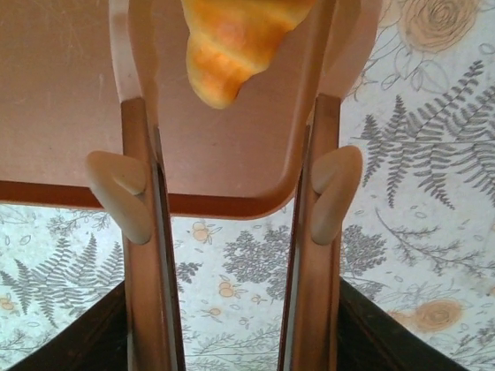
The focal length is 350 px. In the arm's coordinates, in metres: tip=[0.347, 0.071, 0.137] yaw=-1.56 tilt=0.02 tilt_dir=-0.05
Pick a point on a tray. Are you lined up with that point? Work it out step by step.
Tray: at (31, 100)
Spot straight below the gripper: (228, 142)
Gap right in the image ≈ -0.112 m
Gap up in the image ≈ 0.029 m
Image right, in the arm's axes = (cos(yaw), sin(yaw)) = (cos(-1.56), sin(-1.56)) = (0.011, -1.000)
Image up, in the arm's axes = (-sin(yaw), cos(yaw)) = (1.000, 0.011)
Move = gap right × image right + gap up × image up = -0.112 × (0.011, -1.000) + 0.029 × (1.000, 0.011) = (0.028, 0.112) m
Target = tip + move = (0.347, 0.071) + (0.028, 0.112) = (0.375, 0.183) m
Distance to move = √(0.028² + 0.112²) = 0.115 m
Lined up (within 0.02 m)? 0.115 ≥ 0.02, so no
